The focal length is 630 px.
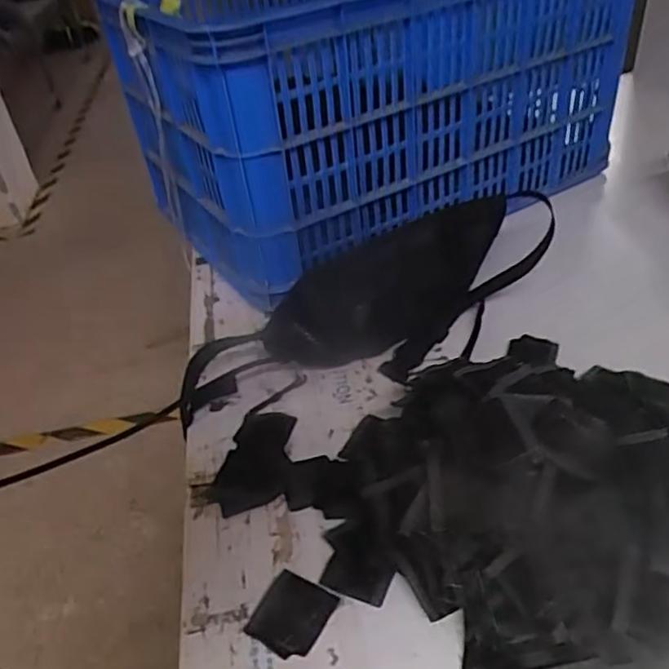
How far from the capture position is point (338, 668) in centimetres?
41.3

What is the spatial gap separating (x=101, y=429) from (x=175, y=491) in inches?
16.60

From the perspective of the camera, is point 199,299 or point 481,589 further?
point 199,299

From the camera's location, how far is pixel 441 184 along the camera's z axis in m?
0.783

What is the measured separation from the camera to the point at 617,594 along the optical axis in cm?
35.9

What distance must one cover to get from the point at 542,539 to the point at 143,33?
24.75 inches

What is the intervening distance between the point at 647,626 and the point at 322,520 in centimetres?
23.8

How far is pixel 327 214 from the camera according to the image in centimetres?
72.4

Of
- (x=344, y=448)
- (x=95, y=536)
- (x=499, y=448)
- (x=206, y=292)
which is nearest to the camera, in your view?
(x=499, y=448)

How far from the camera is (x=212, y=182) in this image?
0.717m

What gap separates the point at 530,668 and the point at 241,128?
0.536 metres

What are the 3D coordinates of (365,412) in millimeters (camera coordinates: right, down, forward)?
(30, 75, 606)

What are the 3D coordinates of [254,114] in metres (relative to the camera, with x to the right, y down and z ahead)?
(-0.081, -0.223, 0.636)

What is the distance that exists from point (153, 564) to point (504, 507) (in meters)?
1.224

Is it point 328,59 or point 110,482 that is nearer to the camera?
point 328,59

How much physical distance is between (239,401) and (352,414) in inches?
4.66

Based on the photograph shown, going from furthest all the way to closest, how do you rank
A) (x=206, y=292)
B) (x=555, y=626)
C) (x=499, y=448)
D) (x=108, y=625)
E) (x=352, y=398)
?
(x=108, y=625) > (x=206, y=292) > (x=352, y=398) > (x=499, y=448) > (x=555, y=626)

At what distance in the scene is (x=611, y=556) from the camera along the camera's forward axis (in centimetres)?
36.7

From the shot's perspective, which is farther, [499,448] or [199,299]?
[199,299]

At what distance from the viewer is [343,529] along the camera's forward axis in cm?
49.0

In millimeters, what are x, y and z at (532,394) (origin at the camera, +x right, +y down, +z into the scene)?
(138, 42, 438)

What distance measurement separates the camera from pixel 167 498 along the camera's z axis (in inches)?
60.59

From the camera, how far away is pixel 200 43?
22.44 inches
